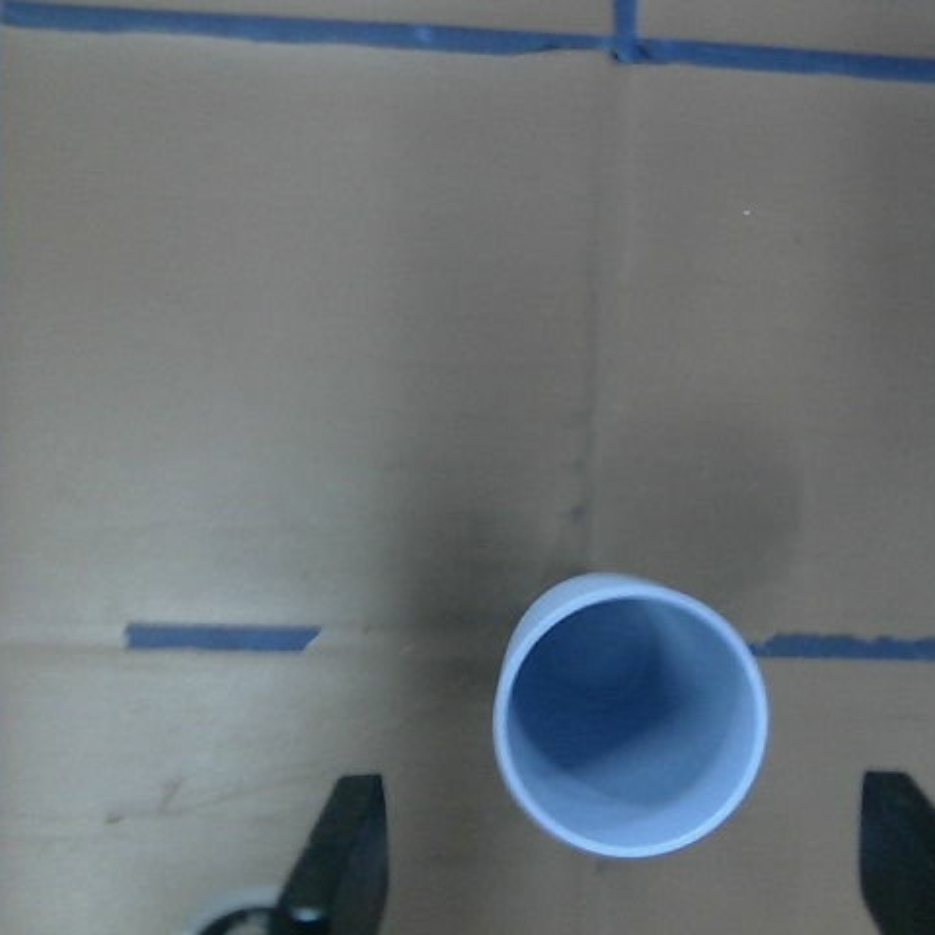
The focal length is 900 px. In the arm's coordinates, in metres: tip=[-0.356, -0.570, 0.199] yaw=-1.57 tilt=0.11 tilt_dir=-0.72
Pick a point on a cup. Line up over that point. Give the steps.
Cup: pixel (630, 700)
Spot straight below the gripper: (556, 601)
Error right in the image ~ 0.029 m
Error up in the image ~ -0.040 m
Image right, in the arm's axes = (cos(yaw), sin(yaw)) = (cos(-1.57), sin(-1.57)) = (0.001, -1.000)
Image up, in the arm's axes = (-sin(yaw), cos(yaw)) = (1.000, 0.001)
Move = error right * image right + error up * image up = 0.029 * (0.001, -1.000) + (-0.040) * (1.000, 0.001) = (-0.040, -0.029) m
Target = tip + move = (-0.356, -0.570) + (-0.040, -0.029) = (-0.396, -0.599) m
Distance to move = sqrt((-0.040)**2 + (-0.029)**2) = 0.049 m
Already lined up (within 0.02 m)? 0.049 >= 0.02, so no
